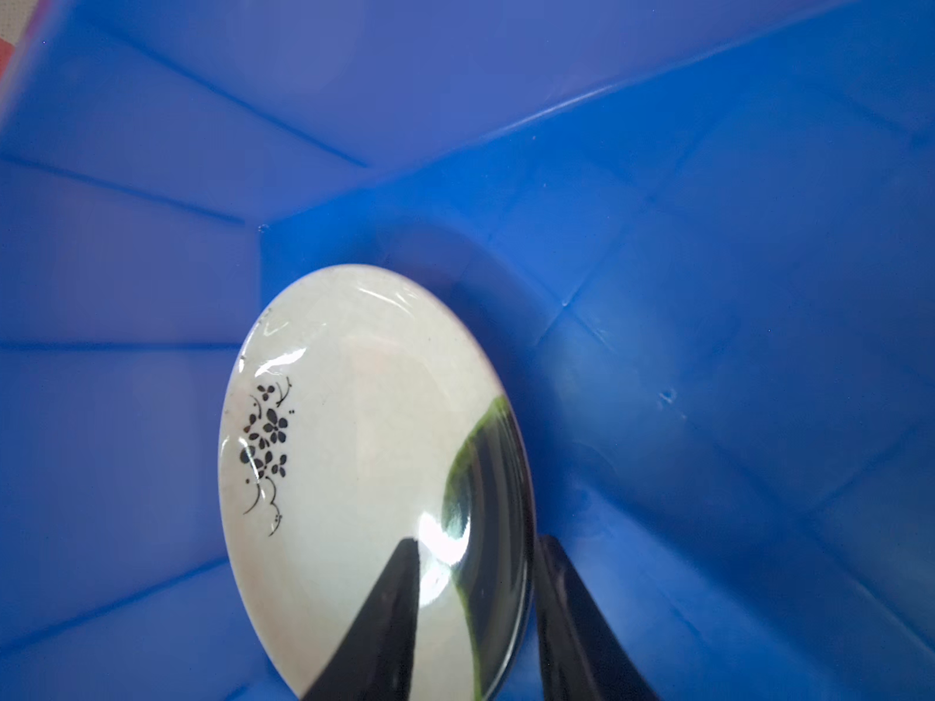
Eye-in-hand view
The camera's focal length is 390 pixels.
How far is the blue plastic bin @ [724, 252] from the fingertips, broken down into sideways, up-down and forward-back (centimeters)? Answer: right 6.2 cm, up 6.1 cm, forward 3.2 cm
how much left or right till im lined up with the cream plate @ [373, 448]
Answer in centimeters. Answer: left 3.6 cm
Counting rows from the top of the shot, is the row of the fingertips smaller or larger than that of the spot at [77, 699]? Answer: smaller
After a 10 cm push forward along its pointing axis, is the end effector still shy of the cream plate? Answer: no
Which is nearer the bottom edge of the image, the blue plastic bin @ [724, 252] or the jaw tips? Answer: the jaw tips
